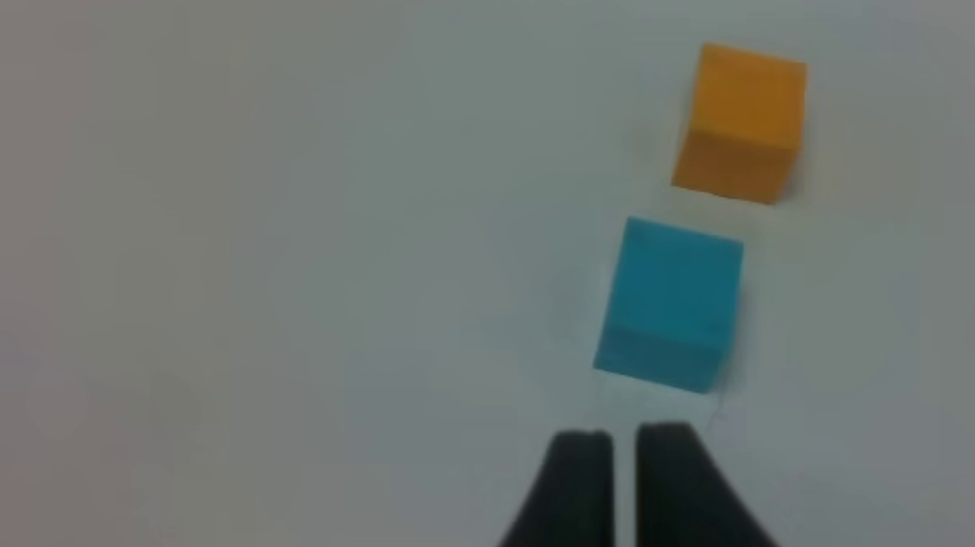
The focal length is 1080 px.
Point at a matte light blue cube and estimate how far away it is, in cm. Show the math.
Pixel: (668, 300)
Edge pixels: (657, 382), (691, 230)
Apparent span = sqrt((691 - 657)^2 + (382 - 230)^2) = 156 px
True span: about 5.3 cm
Depth = focal length * true span / apparent span = 1080 * 5.3 / 156 = 36.7 cm
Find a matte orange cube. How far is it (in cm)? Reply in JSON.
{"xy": [740, 122], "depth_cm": 38.4}
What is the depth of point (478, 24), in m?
0.45
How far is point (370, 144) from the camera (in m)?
0.41
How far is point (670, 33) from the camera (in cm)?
46.0
